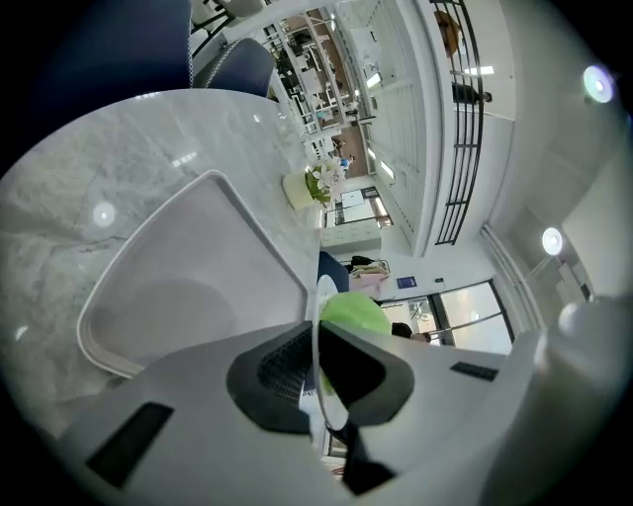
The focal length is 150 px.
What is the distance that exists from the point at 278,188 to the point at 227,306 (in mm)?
361

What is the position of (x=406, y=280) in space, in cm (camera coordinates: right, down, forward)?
(202.2, 69.2, 299.6)

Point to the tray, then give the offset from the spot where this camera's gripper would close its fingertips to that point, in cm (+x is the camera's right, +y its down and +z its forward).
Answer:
[197, 277], offset (-15.8, -1.8, 5.0)

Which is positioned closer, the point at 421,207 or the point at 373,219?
the point at 421,207

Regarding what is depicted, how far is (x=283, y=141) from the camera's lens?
522 mm

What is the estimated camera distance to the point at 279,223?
1.334 ft

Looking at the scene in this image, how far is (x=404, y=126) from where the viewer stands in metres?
2.398

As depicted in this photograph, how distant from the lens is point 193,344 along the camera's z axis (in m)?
0.131

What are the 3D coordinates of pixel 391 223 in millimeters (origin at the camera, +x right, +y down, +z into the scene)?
(2284, -771, 4240)

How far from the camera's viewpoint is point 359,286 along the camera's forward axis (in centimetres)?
303.3

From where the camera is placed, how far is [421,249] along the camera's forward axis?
3.169m

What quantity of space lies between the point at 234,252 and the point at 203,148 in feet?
0.613

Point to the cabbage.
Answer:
[354, 312]

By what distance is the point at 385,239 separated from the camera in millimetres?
3943

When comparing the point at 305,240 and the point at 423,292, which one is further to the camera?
the point at 423,292

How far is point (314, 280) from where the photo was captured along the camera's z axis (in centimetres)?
59.0

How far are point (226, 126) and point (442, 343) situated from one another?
151.84 inches

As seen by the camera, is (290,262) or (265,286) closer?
(265,286)

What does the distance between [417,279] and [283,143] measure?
3.567 meters
